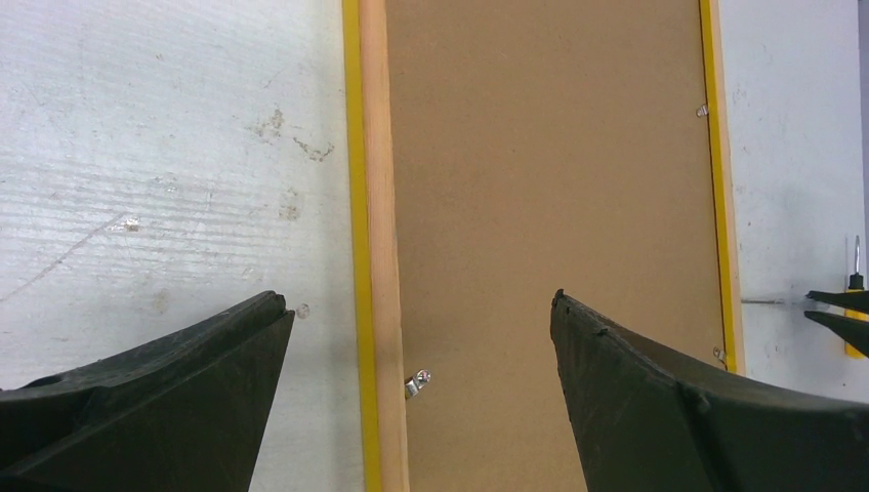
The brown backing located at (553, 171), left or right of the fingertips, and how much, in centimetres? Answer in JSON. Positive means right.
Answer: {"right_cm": 8.1}
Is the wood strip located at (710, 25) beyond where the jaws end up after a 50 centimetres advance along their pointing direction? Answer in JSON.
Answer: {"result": false}
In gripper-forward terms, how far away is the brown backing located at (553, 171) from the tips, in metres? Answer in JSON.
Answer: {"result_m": 0.138}
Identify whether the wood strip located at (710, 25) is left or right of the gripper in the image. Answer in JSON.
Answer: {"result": "right"}
